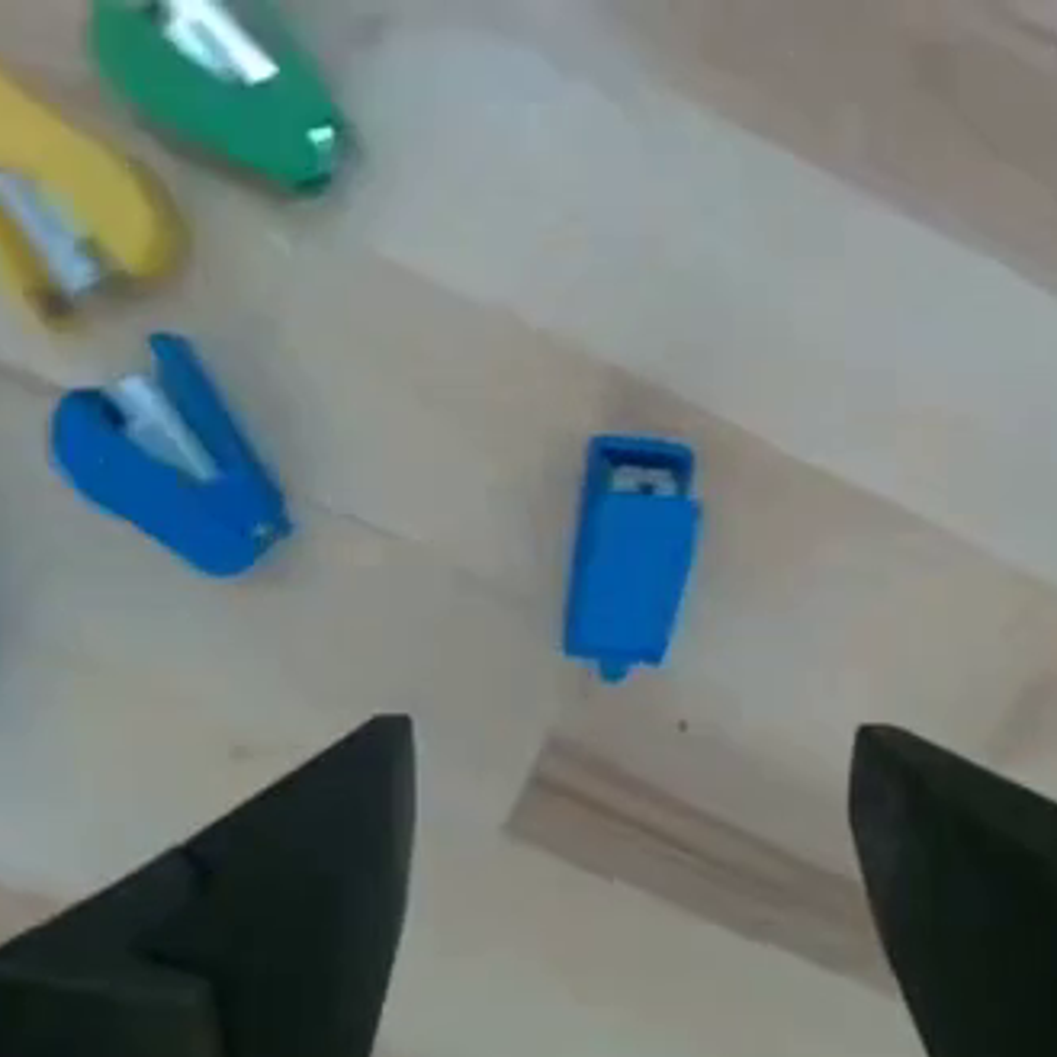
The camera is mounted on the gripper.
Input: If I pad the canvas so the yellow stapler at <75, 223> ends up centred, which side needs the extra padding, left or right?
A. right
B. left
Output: B
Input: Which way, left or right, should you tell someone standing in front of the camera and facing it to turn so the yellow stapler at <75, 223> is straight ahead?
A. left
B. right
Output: B
